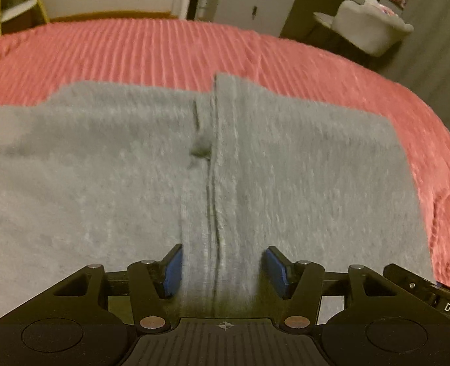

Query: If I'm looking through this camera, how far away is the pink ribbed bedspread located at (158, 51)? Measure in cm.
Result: 29.5
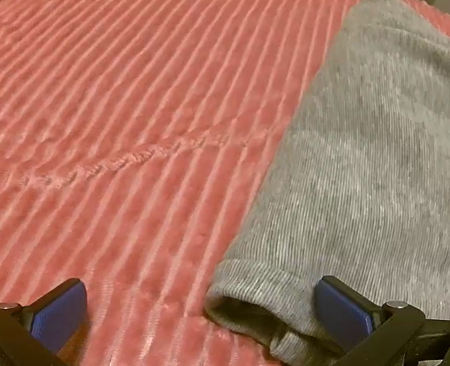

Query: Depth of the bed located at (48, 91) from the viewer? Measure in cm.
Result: 24.2
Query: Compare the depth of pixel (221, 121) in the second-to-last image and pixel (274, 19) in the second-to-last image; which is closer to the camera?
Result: pixel (221, 121) in the second-to-last image
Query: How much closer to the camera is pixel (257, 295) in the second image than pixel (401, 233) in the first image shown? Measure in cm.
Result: 4.9
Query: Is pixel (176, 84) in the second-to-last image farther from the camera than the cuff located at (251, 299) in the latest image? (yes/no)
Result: yes
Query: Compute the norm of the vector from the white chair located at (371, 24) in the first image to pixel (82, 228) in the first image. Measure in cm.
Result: 153.2
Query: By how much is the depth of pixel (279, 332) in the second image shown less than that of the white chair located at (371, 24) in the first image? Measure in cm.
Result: 80.8
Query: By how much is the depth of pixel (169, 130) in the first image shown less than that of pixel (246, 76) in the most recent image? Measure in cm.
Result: 7.9
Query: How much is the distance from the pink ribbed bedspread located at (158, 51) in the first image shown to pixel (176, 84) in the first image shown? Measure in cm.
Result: 8.7
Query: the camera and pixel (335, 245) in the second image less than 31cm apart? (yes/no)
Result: yes
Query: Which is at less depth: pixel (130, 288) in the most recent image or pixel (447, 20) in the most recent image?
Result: pixel (130, 288) in the most recent image
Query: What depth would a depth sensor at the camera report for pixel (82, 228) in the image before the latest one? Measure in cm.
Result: 14.8
